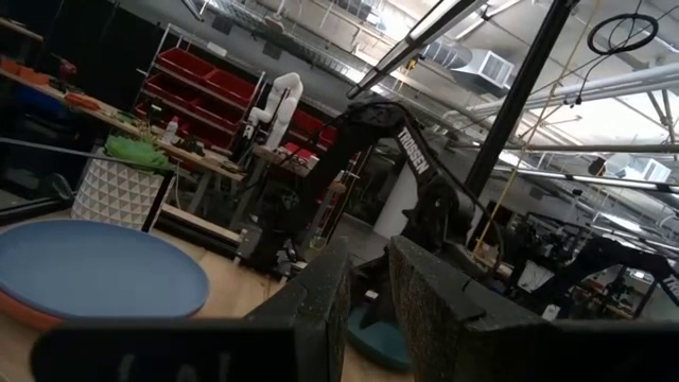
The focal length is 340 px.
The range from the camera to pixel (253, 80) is 340.1 centimetres.
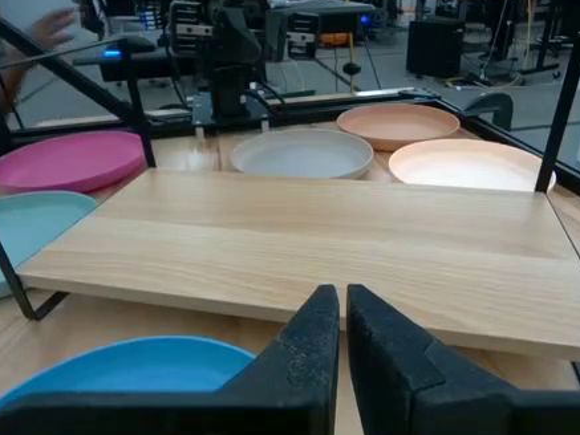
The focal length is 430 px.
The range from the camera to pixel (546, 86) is 365.1 centimetres.
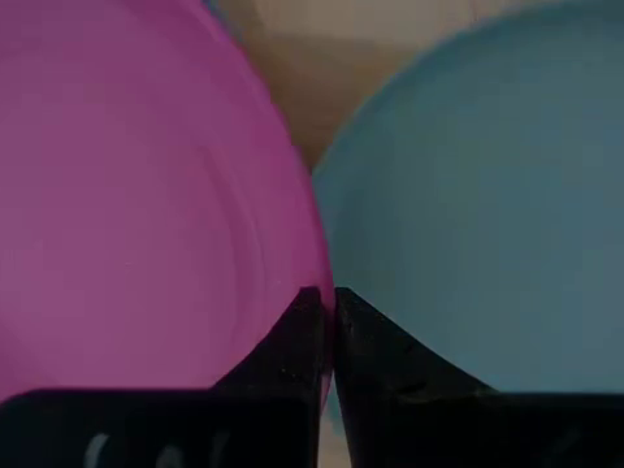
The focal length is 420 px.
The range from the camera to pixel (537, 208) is 16.1 centimetres.
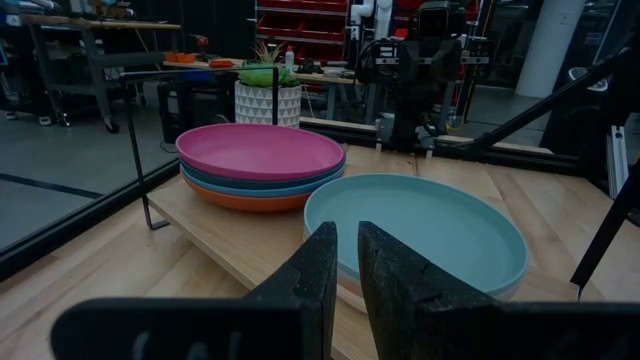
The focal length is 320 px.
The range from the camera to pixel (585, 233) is 45.6 centimetres.
